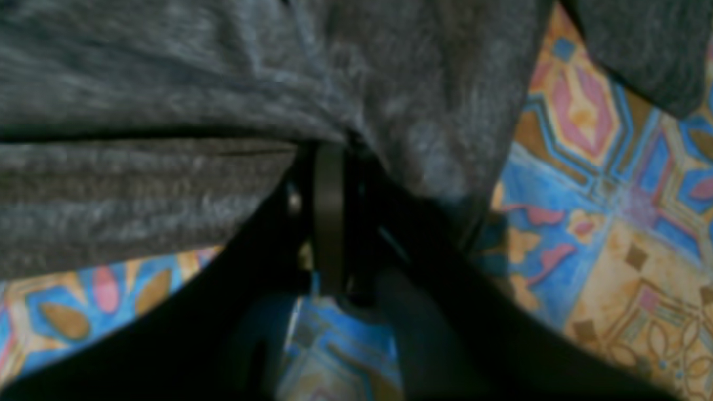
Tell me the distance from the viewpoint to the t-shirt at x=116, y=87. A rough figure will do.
The depth at the t-shirt at x=116, y=87 is 106 millimetres.
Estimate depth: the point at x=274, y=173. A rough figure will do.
The distance from the camera to the point at x=274, y=173 comes out to 109 millimetres.
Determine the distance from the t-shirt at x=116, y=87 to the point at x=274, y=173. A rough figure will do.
Measured in 3D, the distance from the t-shirt at x=116, y=87 to the point at x=274, y=173 is 56 millimetres.
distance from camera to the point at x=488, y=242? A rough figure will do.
The point at x=488, y=242 lies at roughly 126 millimetres from the camera.
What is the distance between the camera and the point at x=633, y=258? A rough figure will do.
The z-distance from the camera to the point at x=633, y=258 is 131 millimetres.
